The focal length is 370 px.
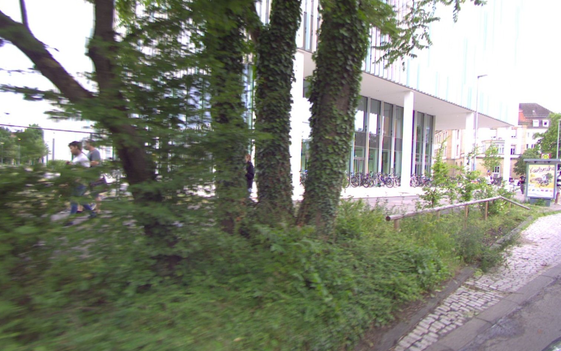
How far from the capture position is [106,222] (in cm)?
307

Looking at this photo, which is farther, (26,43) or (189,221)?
(189,221)

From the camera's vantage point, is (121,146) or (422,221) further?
(422,221)

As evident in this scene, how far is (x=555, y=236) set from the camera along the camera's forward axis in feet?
34.5

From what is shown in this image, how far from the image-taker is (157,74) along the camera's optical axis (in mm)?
2748

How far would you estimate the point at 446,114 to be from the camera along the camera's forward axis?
46.9m

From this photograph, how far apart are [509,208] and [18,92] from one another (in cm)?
1669

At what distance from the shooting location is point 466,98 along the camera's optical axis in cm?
3982

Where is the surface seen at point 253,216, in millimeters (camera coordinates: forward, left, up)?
(4964, 370, -539)

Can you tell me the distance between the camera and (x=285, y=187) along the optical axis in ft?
17.3

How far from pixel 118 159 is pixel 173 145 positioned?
0.49 metres

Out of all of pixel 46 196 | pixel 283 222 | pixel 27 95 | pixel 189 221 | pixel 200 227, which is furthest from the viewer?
pixel 200 227

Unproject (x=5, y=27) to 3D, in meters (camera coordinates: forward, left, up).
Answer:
(1.83, 1.45, 0.75)

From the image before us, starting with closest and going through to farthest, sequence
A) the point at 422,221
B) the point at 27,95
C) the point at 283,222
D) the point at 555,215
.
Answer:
the point at 27,95
the point at 283,222
the point at 422,221
the point at 555,215

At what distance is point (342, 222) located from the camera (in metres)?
5.57

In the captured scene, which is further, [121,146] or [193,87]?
[193,87]

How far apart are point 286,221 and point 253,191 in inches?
29.6

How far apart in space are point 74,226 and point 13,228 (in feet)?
2.20

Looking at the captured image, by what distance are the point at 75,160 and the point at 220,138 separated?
1.44m

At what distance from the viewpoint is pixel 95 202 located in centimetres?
241

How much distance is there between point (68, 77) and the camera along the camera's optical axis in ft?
8.17

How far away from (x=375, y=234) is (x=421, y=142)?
4123cm

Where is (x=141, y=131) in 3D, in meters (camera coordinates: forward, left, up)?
(3.31, 1.28, 0.39)
